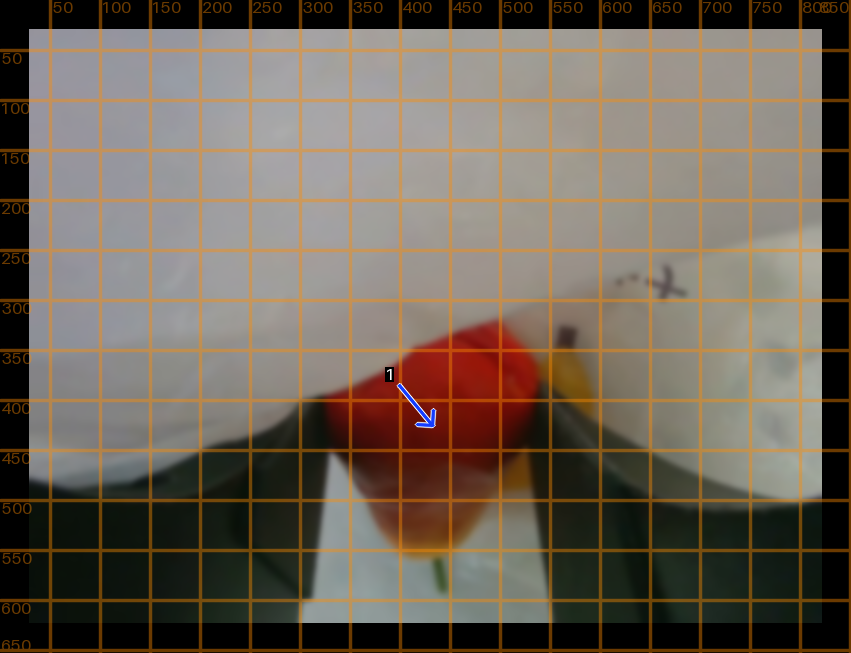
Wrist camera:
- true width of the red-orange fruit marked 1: 0.056 metres
